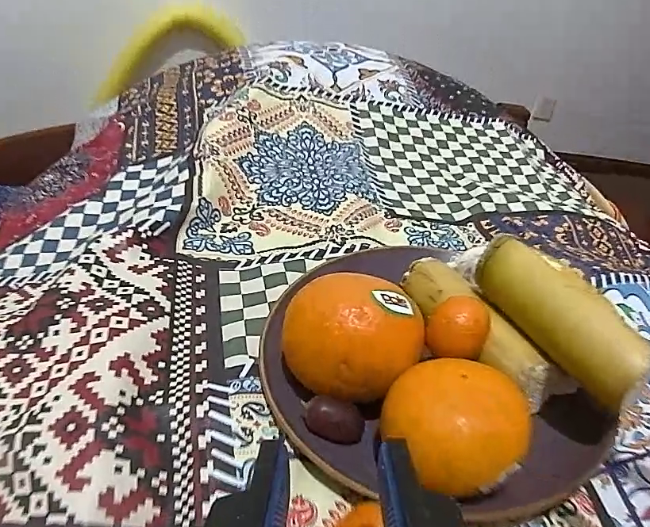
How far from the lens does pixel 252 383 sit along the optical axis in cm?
23.0

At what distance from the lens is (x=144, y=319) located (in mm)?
249

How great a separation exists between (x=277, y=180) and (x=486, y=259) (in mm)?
219

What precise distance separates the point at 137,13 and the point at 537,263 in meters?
1.307

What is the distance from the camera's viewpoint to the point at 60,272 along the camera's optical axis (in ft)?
0.888

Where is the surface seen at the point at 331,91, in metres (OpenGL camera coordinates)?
(0.006, 0.194, -0.527)

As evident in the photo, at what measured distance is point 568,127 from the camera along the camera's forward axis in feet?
5.694

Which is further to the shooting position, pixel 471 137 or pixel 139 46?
pixel 139 46

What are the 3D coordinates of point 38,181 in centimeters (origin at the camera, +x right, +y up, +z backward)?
(-32.2, 10.2, -48.1)

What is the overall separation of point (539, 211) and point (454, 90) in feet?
0.852

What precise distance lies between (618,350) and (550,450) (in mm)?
62

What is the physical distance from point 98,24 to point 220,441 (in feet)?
4.356

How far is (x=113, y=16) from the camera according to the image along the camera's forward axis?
1.131 metres

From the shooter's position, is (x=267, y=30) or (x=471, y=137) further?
(x=267, y=30)

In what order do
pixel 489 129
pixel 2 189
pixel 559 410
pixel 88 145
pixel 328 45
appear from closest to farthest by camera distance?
1. pixel 559 410
2. pixel 88 145
3. pixel 489 129
4. pixel 328 45
5. pixel 2 189

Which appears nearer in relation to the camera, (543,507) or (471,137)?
(543,507)

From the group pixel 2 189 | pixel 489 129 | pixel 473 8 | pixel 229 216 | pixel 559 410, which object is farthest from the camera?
pixel 473 8

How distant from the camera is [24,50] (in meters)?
1.096

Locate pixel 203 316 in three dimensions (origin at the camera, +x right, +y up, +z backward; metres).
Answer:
(-0.071, -0.030, -0.278)

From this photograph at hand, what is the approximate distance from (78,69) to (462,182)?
1.207 m

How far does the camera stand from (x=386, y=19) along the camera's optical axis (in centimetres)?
133.1

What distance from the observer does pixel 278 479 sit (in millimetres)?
100

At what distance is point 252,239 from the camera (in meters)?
0.354
